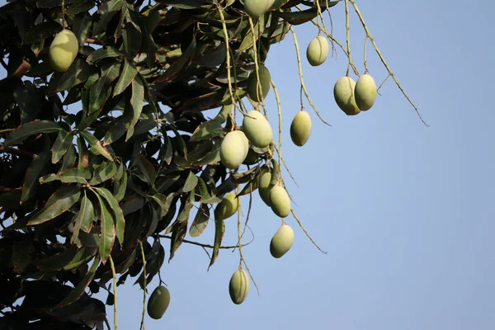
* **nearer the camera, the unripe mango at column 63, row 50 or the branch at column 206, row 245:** unripe mango
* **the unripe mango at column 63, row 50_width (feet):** 0.2
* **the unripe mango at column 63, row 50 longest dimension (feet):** 0.3
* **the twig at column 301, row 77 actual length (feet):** 0.8
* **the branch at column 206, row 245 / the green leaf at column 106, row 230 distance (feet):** 1.5
